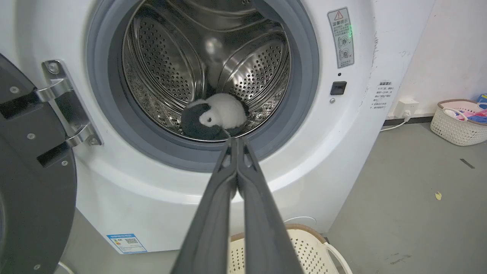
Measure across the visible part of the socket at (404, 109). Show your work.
True size ≈ 10.9 cm
Edges: (400, 118), (410, 99)
Size in pixels = √((410 − 400)² + (118 − 99)²) = 21 px
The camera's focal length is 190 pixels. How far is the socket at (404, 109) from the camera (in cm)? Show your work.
Distance = focal length × true size ÷ size in pixels = 190 × 10.9 ÷ 21 = 98.6 cm
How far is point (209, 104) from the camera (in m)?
0.541
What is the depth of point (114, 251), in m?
0.538
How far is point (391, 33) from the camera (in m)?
0.237
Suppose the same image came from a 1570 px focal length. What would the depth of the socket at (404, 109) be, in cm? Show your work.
Distance = focal length × true size ÷ size in pixels = 1570 × 10.9 ÷ 21 = 814.9 cm
